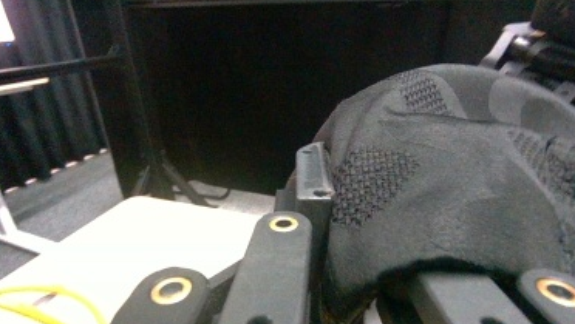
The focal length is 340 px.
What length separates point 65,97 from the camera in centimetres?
220.6

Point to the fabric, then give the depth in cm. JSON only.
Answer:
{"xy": [464, 184], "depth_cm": 6.7}

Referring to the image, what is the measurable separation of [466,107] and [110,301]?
47.7 cm

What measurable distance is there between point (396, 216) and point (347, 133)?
0.028m

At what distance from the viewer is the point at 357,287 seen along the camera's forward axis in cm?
7.0

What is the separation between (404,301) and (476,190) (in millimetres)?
27

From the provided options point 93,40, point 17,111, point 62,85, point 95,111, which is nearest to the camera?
point 93,40

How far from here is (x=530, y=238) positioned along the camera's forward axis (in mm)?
62

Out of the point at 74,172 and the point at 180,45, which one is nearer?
the point at 180,45

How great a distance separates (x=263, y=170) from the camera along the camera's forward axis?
147.9 centimetres

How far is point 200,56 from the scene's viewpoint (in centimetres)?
134.1

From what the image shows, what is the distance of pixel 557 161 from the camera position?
0.227ft

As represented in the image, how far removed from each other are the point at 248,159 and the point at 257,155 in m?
0.055

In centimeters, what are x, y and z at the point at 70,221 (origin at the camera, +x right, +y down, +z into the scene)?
(-110.0, 30.2, 172.9)

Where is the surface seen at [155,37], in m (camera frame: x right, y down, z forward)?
(-0.534, -0.505, 1.371)

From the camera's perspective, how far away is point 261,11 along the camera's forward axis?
1.174m

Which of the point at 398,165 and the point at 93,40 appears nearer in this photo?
the point at 398,165

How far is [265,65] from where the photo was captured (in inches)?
49.65
